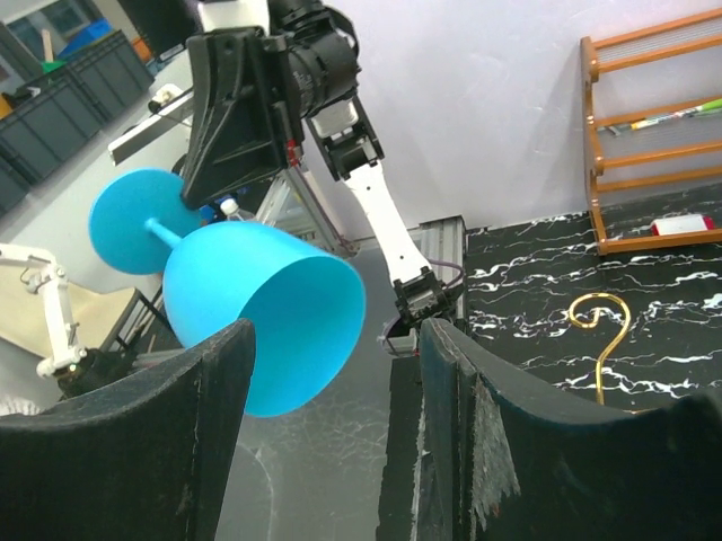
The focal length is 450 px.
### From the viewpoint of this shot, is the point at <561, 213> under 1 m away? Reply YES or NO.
YES.

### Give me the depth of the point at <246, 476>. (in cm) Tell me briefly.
The depth of the point at <246, 476> is 72.5 cm.

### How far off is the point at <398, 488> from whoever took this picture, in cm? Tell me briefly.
The depth of the point at <398, 488> is 61.3 cm.

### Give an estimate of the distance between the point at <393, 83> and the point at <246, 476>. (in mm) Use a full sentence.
In the real scene, the point at <393, 83> and the point at <246, 476> are separated by 720 mm, point to point.

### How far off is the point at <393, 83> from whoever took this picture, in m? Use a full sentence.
The estimated depth of the point at <393, 83> from the camera is 0.793 m.

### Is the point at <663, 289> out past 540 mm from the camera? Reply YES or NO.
YES.

